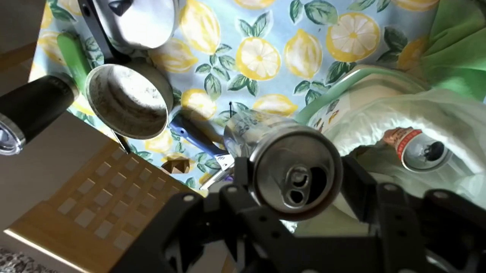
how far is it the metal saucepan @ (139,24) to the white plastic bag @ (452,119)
~17.6 inches

